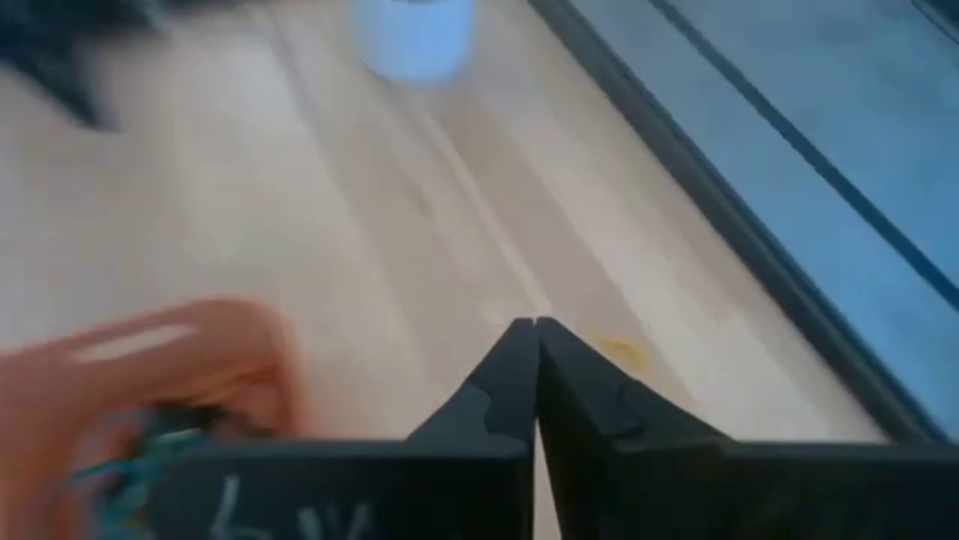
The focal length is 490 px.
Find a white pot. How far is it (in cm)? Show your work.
Pixel: (414, 32)
Edges: (357, 41), (471, 41)
Span in the image = 471 - 357 = 114 px
Actual span ≈ 9.3 cm
Depth = focal length × actual span / span in the image = 490 × 9.3 / 114 = 40.0 cm
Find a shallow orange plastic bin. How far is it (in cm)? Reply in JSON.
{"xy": [201, 353], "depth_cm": 25.5}
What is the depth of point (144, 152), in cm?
35.4
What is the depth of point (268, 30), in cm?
42.4
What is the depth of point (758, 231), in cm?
36.1
